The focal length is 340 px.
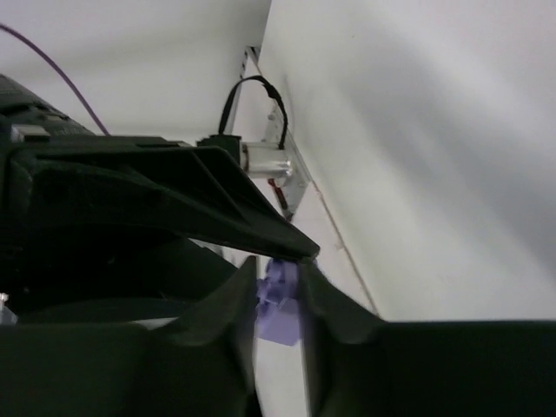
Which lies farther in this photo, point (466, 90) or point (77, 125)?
point (466, 90)

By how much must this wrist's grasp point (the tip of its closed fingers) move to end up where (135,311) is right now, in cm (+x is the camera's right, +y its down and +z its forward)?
(-6.4, 2.3, 0.4)

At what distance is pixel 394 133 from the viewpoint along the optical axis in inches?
14.59

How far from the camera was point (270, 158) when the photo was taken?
59.4 centimetres

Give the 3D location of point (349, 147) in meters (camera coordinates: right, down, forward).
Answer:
(0.086, -0.086, 0.450)

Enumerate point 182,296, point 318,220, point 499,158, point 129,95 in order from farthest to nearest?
1. point 129,95
2. point 318,220
3. point 499,158
4. point 182,296

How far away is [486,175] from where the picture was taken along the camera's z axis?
0.906 ft

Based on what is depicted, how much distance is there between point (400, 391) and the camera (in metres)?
0.039

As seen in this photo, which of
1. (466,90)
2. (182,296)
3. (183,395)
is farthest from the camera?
(466,90)

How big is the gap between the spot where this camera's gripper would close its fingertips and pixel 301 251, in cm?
1.7

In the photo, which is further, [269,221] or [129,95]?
[129,95]

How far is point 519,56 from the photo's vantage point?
9.68 inches

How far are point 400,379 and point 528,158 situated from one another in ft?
0.886

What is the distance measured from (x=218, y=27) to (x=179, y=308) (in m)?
0.761

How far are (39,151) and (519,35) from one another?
304 millimetres

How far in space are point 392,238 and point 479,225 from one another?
11.1cm

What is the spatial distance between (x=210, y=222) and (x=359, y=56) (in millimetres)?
357

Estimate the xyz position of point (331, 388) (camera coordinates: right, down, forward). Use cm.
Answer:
(0.9, 3.5, 6.8)

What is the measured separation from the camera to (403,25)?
34.7cm

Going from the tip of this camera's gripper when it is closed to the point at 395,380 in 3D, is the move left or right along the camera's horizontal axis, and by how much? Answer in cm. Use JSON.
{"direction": "right", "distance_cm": 1.6}

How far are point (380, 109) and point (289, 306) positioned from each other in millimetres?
308

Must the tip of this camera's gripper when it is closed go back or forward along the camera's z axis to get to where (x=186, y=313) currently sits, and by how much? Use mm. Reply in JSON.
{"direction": "back", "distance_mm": 64}

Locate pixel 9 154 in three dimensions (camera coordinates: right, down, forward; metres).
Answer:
(-0.087, -0.019, 0.107)

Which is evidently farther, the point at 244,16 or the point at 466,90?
the point at 244,16

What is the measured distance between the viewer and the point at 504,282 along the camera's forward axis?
0.268m

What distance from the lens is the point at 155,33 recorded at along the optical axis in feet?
2.409

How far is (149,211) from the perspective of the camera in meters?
0.134
